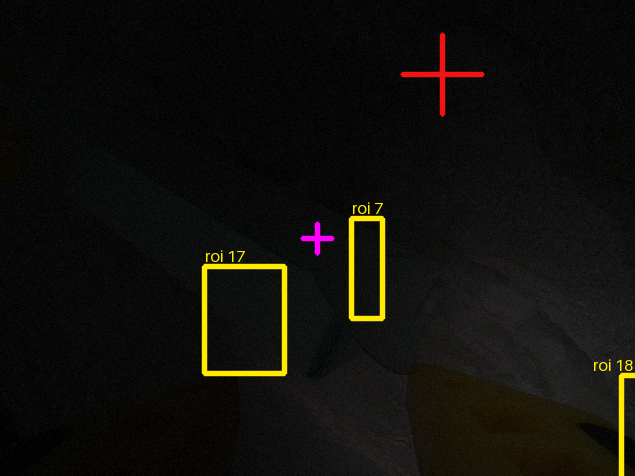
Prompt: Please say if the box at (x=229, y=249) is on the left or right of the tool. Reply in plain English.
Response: Left, that's it.

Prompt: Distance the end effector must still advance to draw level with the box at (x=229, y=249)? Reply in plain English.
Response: The box at (x=229, y=249) is 4.4 centimeters ahead.

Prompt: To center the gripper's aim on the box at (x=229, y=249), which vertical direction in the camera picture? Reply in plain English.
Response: Move up in the image.

